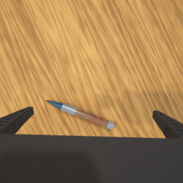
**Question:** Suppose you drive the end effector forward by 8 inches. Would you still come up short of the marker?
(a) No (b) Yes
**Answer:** (a) No

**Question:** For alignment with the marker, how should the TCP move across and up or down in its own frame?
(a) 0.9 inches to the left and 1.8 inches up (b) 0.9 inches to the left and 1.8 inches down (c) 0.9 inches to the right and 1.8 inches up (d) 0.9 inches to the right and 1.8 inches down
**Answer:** (b) 0.9 inches to the left and 1.8 inches down

